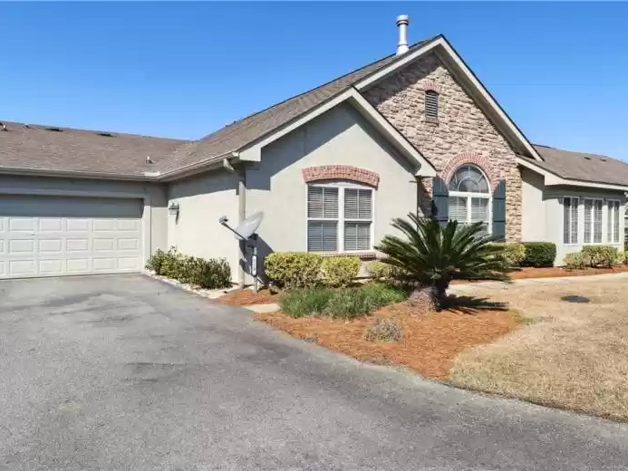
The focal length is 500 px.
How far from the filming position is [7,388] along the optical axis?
5.19 meters

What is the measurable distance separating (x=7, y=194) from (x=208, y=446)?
43.9ft

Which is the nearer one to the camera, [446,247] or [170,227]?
[446,247]

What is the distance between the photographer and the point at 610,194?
20506 millimetres

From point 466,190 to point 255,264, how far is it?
9206mm

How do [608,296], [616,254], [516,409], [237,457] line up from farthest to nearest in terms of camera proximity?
[616,254], [608,296], [516,409], [237,457]

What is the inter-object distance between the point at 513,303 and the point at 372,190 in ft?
15.5

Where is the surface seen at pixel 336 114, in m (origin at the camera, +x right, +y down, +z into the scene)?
(0.58, -3.18, 13.08)

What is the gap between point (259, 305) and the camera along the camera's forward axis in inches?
403

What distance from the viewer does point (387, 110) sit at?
52.2 feet

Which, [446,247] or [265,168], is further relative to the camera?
[265,168]

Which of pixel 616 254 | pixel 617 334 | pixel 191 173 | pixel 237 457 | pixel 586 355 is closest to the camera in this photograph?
pixel 237 457

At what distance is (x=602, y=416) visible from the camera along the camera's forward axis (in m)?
4.85

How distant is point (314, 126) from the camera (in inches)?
499

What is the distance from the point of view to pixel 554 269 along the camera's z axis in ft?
58.5

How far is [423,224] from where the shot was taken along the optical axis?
9.64m

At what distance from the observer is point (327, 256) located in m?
12.2

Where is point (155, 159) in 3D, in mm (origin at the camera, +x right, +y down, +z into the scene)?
(-5942, -2835, 18234)

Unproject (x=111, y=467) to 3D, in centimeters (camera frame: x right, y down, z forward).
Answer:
(-151, 173, 360)

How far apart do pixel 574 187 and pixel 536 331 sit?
1248 cm

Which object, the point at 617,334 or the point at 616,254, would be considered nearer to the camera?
the point at 617,334

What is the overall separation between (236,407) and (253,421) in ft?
1.26

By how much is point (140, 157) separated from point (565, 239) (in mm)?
15914
